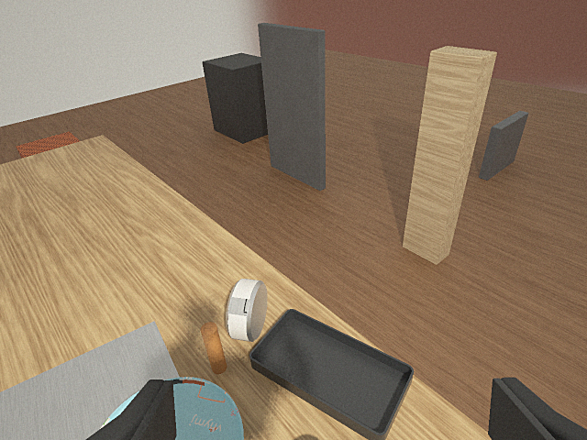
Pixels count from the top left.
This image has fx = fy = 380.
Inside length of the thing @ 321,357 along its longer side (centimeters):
18.7
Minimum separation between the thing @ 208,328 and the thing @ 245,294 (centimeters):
1.8
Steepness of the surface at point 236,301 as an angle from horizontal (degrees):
28
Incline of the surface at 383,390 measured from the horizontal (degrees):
0
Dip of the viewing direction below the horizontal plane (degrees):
35
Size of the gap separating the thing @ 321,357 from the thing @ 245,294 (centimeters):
0.8
